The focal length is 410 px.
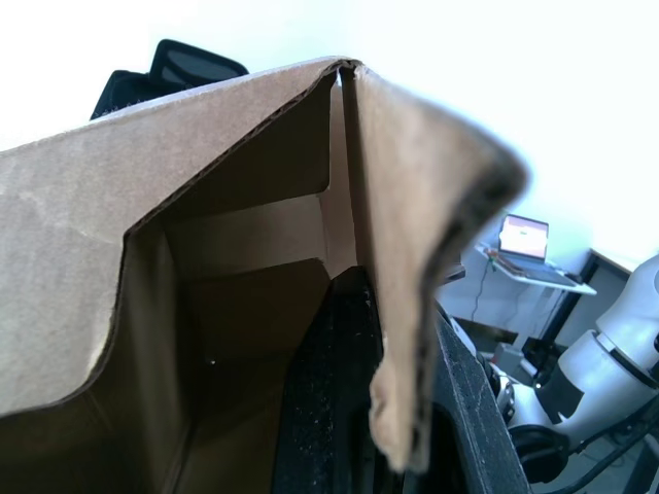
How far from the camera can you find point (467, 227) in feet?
0.217

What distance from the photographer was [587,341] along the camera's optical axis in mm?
350

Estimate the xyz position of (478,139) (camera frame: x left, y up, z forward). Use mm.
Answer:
(-26, 19, 71)

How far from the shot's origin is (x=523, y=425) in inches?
12.87

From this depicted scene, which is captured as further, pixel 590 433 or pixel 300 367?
pixel 590 433

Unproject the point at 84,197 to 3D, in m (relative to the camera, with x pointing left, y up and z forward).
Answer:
(0.037, 0.007, 0.061)

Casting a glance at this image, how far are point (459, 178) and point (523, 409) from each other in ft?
1.100

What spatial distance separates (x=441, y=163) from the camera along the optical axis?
73mm

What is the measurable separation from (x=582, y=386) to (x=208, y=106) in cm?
38.6

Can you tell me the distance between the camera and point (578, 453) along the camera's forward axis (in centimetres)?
34.5

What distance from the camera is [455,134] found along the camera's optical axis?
2.89 inches

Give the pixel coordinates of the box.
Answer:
(238, 257)

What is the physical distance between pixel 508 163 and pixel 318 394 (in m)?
0.050

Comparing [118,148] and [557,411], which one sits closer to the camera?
[118,148]

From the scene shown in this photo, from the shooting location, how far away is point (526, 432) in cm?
32.4

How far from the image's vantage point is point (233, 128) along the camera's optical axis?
2.38 inches

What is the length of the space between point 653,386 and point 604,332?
0.171 ft
